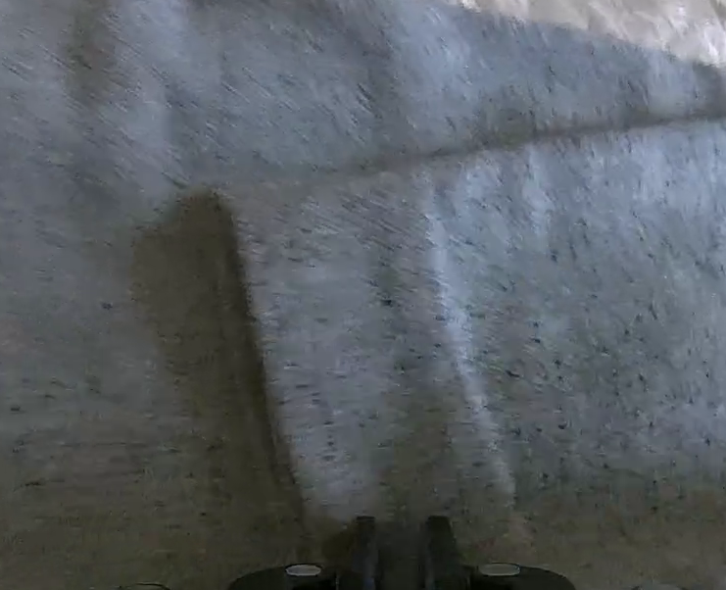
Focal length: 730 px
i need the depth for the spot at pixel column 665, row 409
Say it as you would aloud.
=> six inches
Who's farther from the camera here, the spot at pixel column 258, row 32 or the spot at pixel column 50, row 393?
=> the spot at pixel column 258, row 32
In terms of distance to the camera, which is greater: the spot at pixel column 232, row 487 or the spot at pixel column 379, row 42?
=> the spot at pixel column 379, row 42
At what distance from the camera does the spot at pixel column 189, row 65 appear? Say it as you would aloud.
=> seven inches
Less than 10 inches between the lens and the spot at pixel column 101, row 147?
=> yes
